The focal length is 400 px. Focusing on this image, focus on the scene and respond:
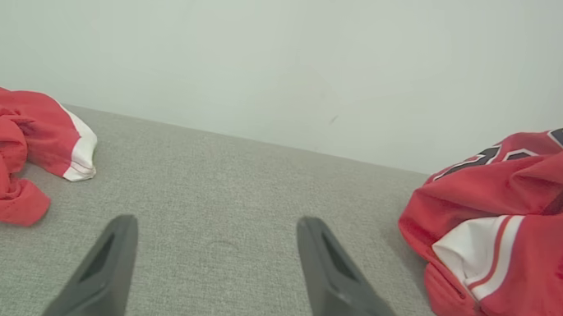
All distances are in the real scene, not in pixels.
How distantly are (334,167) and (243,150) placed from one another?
0.106 meters

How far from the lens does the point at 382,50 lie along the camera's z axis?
69.0 centimetres

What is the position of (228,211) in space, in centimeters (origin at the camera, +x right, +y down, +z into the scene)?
(-4.3, 4.3, 32.2)

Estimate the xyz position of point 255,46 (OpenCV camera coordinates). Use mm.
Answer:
(-43, -172, 649)

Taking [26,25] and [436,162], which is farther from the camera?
[436,162]

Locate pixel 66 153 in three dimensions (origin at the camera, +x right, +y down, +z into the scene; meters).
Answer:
(-0.174, -0.006, 0.300)

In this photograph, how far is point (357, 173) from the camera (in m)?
0.484

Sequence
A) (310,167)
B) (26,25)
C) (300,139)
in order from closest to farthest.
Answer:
(310,167) < (26,25) < (300,139)

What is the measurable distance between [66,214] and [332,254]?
0.234m

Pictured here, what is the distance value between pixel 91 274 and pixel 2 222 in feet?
0.703

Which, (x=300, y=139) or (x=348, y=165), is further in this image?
(x=300, y=139)

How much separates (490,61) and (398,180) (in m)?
0.349

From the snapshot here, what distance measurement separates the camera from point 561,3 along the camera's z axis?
71.7 cm

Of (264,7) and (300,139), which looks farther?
(300,139)

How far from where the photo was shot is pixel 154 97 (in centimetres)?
64.7

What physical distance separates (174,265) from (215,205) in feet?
0.273

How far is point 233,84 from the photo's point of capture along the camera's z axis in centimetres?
66.4

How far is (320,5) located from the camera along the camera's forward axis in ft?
2.120

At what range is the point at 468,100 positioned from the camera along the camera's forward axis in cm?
75.0

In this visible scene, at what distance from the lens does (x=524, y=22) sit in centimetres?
71.7

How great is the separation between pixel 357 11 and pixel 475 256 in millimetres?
463

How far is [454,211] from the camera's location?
326 millimetres

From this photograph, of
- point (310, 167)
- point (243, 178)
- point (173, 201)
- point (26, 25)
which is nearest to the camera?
point (173, 201)
